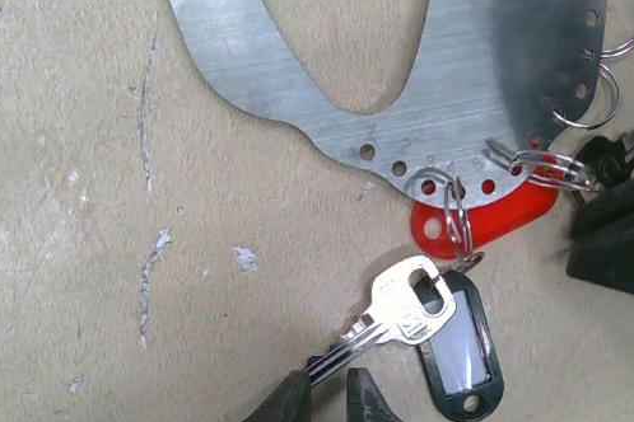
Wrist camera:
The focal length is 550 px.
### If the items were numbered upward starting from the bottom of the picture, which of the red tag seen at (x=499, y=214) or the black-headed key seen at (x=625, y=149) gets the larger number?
the black-headed key

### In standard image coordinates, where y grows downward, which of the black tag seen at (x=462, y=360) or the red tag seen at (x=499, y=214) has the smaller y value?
the red tag

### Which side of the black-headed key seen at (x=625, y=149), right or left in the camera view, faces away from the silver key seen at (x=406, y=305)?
right

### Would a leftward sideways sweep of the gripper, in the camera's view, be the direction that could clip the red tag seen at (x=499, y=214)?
no

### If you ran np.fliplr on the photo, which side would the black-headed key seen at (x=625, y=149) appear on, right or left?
left

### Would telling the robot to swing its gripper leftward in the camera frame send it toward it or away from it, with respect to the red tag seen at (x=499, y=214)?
away from it

